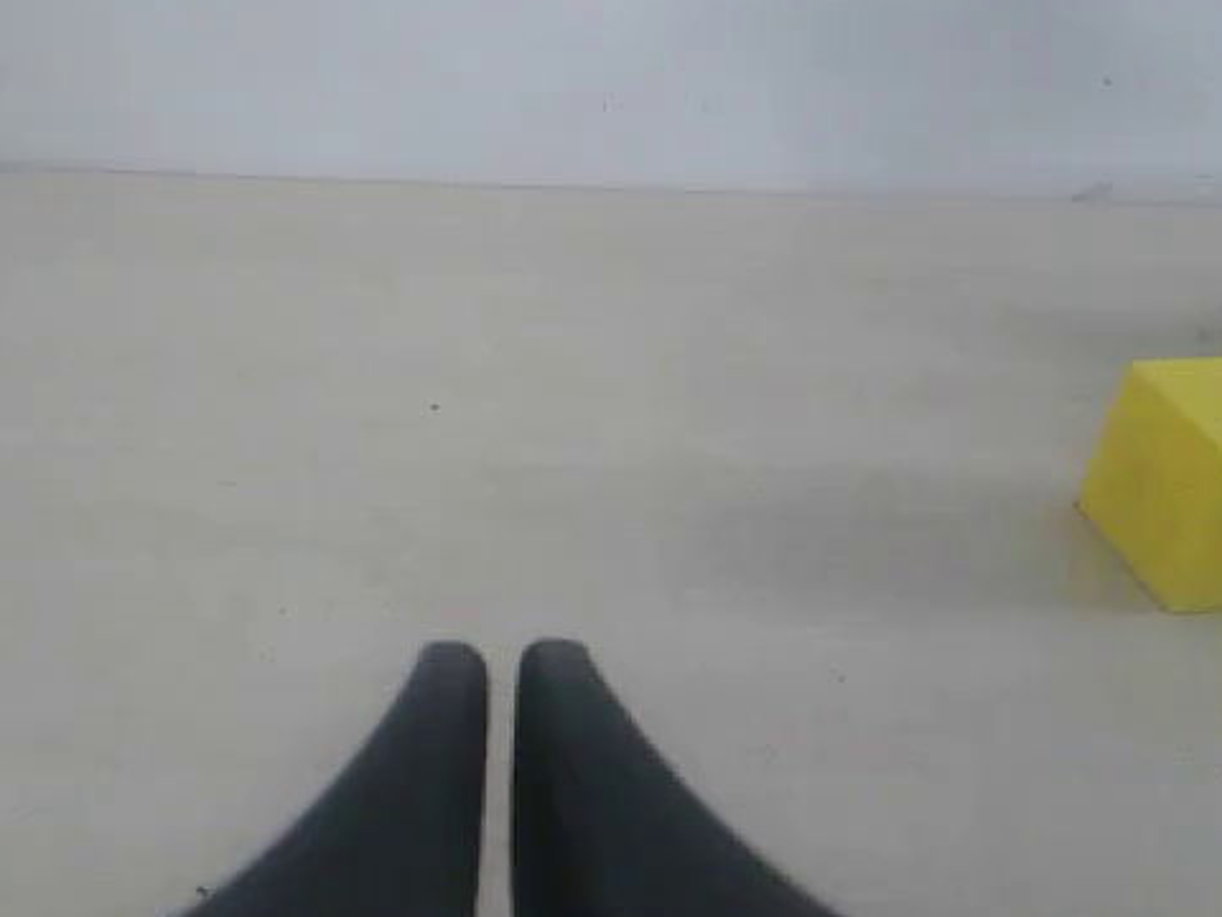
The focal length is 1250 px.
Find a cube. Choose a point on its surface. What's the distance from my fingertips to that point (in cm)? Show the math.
Where the fingertips would meet: at (534, 776), depth ~ 12.0 cm
Cube: at (1210, 487), depth ~ 39.7 cm
Forward = object depth - fingertip depth = 39.7 - 12.0 = 27.7 cm
Right of the fingertips ~ 21.6 cm
Down from the fingertips ~ -1.8 cm
Total distance = sqrt(forward**2 + right**2 + down**2) = sqrt(27.7**2 + 21.6**2 + (-1.8)**2) = 35.2 cm
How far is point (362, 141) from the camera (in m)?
0.692
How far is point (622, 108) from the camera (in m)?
0.682
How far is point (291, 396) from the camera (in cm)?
51.6
